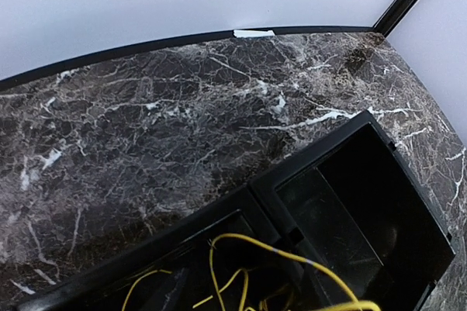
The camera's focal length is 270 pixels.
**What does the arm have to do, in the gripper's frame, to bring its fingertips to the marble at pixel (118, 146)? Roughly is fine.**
Left 10 cm, up 0 cm and forward 11 cm.

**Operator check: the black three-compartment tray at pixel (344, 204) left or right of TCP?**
Right.

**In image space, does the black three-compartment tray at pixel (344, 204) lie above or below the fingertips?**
Above.

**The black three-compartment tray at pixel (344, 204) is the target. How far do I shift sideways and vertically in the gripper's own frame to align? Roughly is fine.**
Right 9 cm and down 6 cm.

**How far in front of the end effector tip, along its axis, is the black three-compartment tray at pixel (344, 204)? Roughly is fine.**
About 12 cm.

